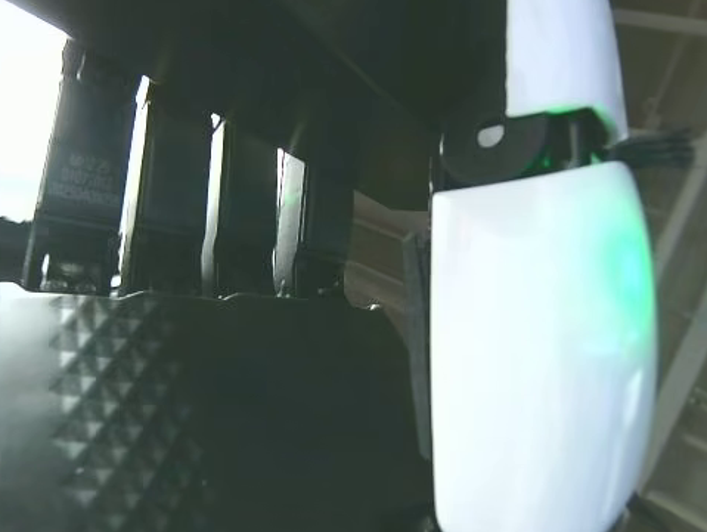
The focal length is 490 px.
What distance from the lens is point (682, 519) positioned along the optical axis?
7.332 ft

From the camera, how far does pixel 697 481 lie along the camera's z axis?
221.1 centimetres

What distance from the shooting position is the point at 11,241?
464mm

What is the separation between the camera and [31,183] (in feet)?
1.470

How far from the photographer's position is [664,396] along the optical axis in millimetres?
2092

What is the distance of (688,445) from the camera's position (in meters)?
2.217

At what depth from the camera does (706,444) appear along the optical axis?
86.27 inches
